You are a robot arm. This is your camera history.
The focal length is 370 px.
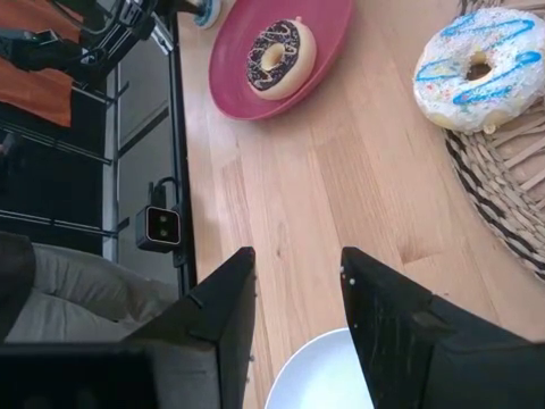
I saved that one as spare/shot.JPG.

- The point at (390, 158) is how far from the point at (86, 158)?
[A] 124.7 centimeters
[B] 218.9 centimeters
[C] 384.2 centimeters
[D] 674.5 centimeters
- [B] 218.9 centimeters
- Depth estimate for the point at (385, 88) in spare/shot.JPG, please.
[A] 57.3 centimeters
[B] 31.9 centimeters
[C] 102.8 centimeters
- [B] 31.9 centimeters
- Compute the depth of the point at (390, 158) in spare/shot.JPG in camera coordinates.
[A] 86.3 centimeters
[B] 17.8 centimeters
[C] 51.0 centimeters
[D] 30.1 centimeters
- [D] 30.1 centimeters
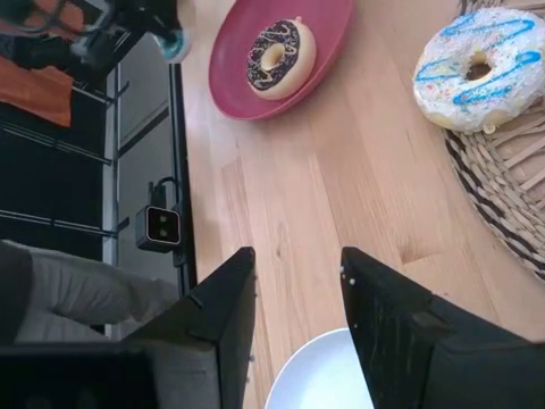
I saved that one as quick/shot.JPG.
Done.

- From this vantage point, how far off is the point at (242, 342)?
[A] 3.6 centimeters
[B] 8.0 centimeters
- [B] 8.0 centimeters
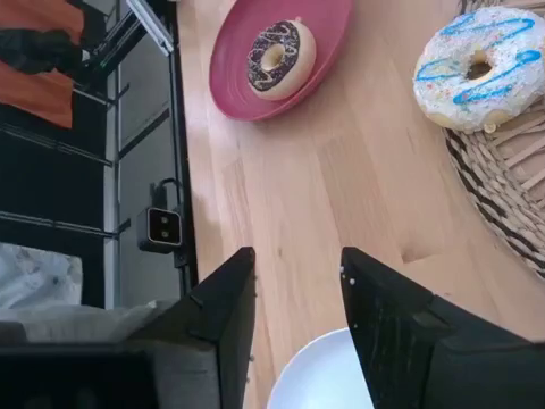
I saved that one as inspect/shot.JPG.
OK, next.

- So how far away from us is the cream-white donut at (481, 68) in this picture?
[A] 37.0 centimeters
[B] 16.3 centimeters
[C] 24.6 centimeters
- [C] 24.6 centimeters
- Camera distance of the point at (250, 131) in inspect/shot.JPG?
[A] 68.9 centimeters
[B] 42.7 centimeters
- [B] 42.7 centimeters
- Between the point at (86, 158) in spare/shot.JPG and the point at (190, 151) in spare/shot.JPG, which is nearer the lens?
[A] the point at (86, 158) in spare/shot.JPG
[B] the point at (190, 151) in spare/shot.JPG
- [B] the point at (190, 151) in spare/shot.JPG
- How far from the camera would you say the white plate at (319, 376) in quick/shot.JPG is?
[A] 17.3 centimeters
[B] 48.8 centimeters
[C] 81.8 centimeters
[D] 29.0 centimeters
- [D] 29.0 centimeters
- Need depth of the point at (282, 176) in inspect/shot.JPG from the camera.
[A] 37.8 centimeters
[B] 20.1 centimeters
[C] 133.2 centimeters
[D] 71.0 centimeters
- [A] 37.8 centimeters
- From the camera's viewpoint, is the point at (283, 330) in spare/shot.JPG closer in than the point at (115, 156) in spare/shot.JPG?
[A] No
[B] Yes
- [B] Yes
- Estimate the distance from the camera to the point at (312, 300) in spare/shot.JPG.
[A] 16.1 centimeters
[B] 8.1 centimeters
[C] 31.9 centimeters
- [C] 31.9 centimeters
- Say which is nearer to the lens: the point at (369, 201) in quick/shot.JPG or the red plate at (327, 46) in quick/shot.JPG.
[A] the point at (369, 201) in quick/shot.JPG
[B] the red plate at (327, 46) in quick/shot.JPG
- [A] the point at (369, 201) in quick/shot.JPG
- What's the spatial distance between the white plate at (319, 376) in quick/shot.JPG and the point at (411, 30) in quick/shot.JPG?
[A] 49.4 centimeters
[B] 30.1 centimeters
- [B] 30.1 centimeters
